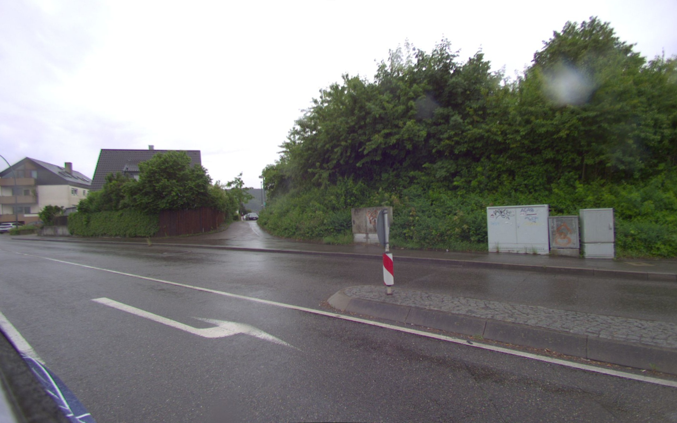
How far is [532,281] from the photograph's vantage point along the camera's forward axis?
1123 cm

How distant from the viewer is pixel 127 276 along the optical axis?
9.20 metres

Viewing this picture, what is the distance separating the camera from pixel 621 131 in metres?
12.7

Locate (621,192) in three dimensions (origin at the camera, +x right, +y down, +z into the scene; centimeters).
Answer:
(1043, -63, 1272)

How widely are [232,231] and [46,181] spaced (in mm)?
49134

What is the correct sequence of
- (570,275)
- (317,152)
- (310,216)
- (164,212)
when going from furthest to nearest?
(164,212) > (317,152) > (310,216) > (570,275)

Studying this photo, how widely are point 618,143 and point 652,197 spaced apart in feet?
6.98

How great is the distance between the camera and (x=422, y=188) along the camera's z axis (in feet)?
51.7

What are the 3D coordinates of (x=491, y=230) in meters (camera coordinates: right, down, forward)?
(5.43, 0.66, 12.05)

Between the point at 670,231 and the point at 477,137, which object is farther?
the point at 477,137

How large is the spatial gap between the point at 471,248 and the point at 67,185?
213ft

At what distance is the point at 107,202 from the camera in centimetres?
2522

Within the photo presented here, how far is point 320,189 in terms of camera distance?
21239 millimetres

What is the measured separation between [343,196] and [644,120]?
1176 cm

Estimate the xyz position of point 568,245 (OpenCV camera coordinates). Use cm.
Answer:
(718, 104, 1076)

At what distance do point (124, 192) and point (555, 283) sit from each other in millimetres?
23871

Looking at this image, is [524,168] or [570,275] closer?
[570,275]

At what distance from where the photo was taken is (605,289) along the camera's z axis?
10298 millimetres

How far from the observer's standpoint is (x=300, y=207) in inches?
808

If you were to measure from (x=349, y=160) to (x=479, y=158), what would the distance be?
6105 mm

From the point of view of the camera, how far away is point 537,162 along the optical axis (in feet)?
46.7

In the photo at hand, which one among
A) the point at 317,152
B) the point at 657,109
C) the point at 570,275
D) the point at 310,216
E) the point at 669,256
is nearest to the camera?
the point at 570,275

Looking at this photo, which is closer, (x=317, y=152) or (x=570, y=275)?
(x=570, y=275)
